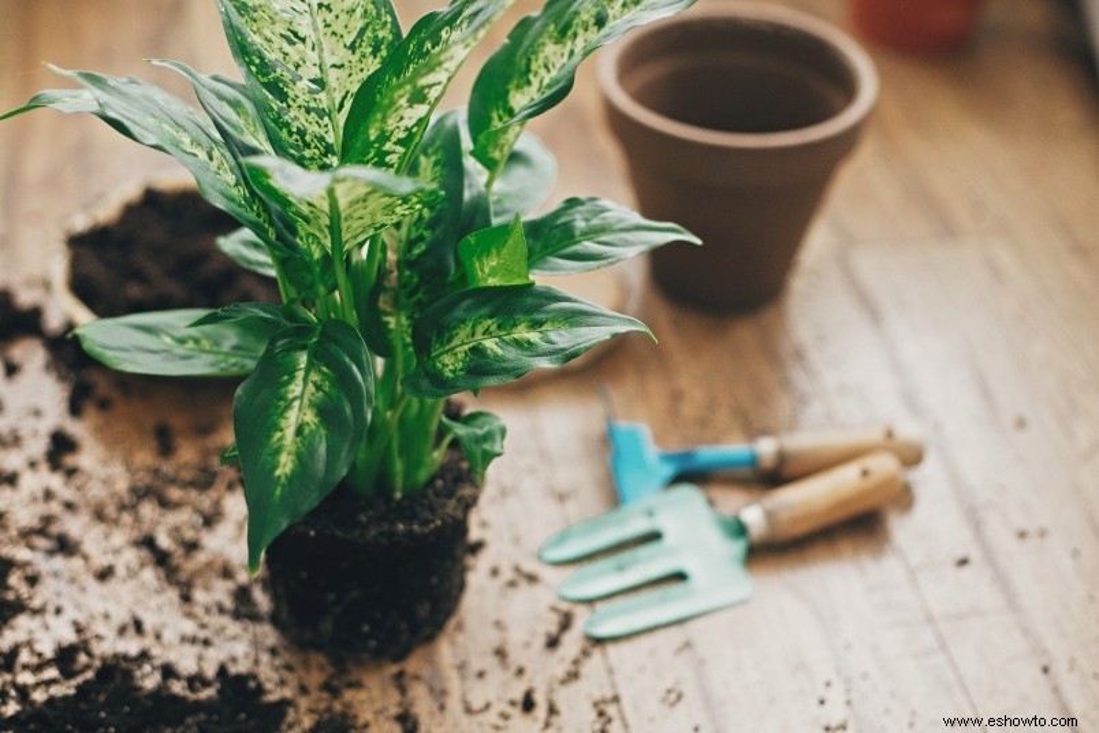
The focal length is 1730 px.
the variegated green leaf @ [301, 424] distance to camera: 77.2 centimeters
camera range to the spot at [1061, 542]: 103.0 centimeters
depth to the teal hand fork @ [703, 543]: 101.1 centimeters
viewer distance to the dark green leaf @ [161, 136]: 75.8 centimeters
